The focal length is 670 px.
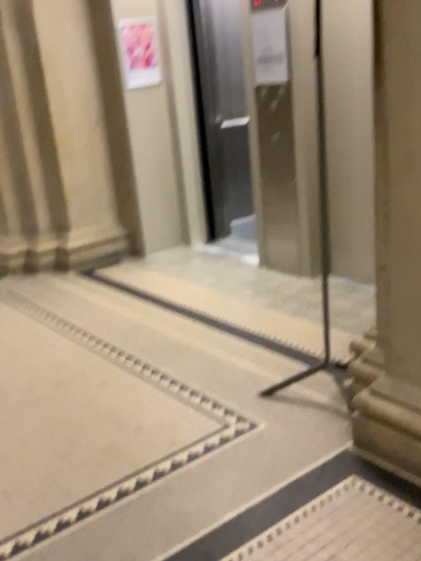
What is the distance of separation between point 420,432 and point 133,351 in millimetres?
1538

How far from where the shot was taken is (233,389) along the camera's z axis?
2.95 metres

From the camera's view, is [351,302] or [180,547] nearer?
[180,547]

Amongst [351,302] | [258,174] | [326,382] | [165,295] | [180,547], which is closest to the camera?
[180,547]

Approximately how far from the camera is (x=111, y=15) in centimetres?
479

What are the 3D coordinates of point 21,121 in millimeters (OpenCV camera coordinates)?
(-1392, -1175, 4847)

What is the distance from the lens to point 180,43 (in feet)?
16.1

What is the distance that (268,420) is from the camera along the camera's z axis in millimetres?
2699

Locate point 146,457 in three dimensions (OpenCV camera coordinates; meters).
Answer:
(-0.24, 0.66, 2.51)

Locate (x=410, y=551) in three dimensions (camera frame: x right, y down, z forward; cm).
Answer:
(58, 78, 198)

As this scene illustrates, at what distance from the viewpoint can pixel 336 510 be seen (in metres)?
2.18

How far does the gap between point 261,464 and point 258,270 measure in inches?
82.7

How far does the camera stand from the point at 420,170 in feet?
7.12

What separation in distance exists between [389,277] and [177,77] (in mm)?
2972

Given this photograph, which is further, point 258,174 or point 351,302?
point 258,174

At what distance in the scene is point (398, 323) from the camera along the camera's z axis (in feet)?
8.16

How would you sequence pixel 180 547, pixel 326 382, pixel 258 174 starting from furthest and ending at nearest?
pixel 258 174, pixel 326 382, pixel 180 547

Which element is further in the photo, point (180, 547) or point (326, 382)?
point (326, 382)

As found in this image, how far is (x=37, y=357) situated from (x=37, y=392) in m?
0.38

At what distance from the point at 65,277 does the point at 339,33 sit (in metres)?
2.38

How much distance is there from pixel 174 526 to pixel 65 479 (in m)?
0.50

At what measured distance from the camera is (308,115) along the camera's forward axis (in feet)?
13.0

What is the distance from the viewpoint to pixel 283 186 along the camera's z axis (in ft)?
14.6
